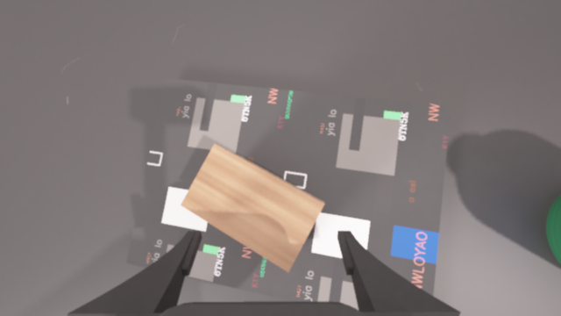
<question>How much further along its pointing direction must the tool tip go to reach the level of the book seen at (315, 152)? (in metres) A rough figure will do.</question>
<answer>About 0.07 metres</answer>
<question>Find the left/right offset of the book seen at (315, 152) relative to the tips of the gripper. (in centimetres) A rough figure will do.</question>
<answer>Right: 3 centimetres</answer>
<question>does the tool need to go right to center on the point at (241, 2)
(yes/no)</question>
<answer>No</answer>
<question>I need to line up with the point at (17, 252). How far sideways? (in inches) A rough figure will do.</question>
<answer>Left: 8 inches</answer>
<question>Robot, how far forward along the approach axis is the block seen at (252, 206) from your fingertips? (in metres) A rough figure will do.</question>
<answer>About 0.01 metres</answer>
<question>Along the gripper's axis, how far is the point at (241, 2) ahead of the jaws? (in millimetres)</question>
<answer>About 153 millimetres</answer>
